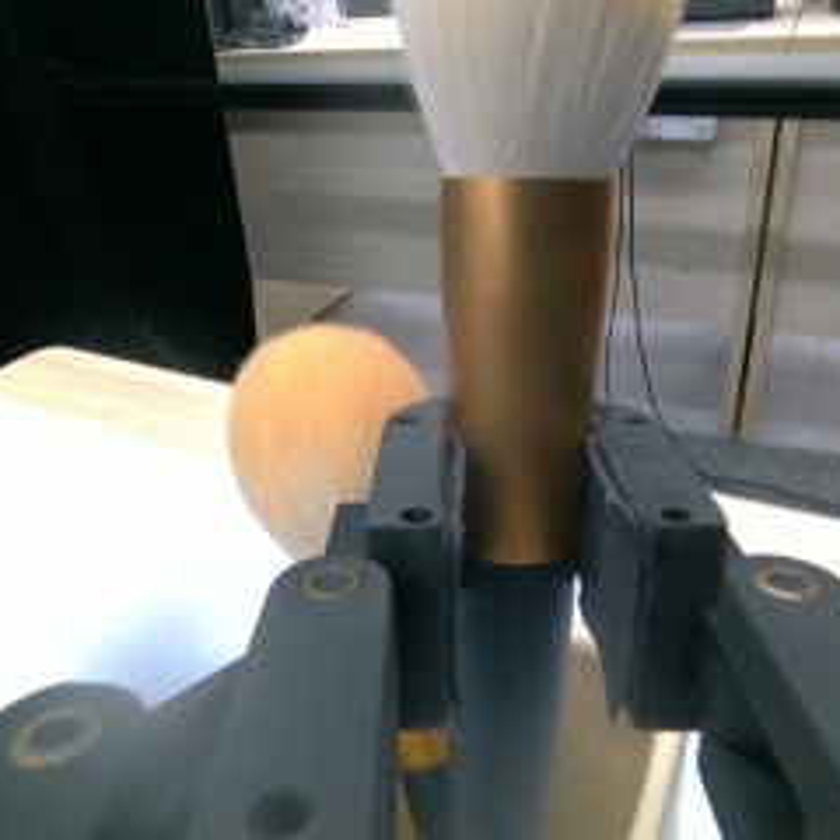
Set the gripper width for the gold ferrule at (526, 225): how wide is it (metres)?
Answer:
0.018 metres
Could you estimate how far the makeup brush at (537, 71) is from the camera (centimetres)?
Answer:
7.7 centimetres
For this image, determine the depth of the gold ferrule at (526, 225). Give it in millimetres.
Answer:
83 millimetres
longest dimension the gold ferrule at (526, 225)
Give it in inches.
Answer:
1.8 inches
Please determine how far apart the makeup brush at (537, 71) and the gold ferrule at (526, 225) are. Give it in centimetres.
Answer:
1.5 centimetres
